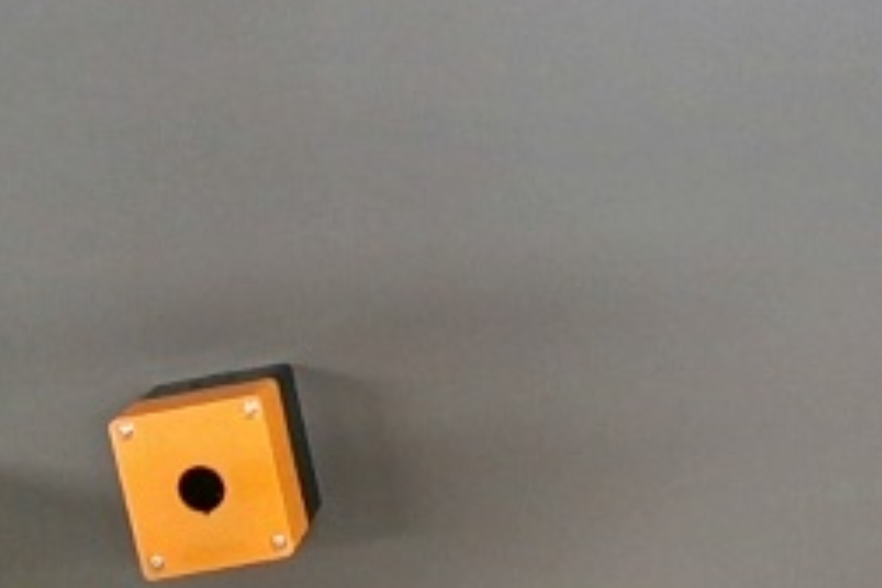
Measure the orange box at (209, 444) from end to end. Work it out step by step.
Real span ~ 8.9 cm
Endpoints: (195, 378), (236, 566)
Span in the image = sqrt((236 - 195)**2 + (566 - 378)**2) = 192 px
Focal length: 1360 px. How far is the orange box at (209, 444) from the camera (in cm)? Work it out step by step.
Depth = focal length * real span / span in the image = 1360 * 8.9 / 192 = 63.0 cm
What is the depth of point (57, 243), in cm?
67.1
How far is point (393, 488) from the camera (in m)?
0.687
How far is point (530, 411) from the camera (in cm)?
68.2
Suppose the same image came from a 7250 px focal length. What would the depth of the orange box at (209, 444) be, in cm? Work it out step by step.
Depth = focal length * real span / span in the image = 7250 * 8.9 / 192 = 336.1 cm
